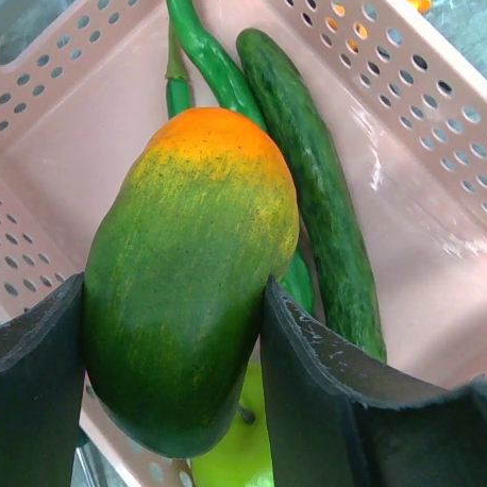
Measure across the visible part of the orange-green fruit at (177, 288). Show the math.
True span ≈ 10.3 cm
Opposite edges: (125, 432), (241, 114)
Span in the image = √((241 - 125)² + (432 - 114)²) = 338 px
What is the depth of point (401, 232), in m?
0.25
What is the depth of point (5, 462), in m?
0.07
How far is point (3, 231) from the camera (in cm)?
24.1
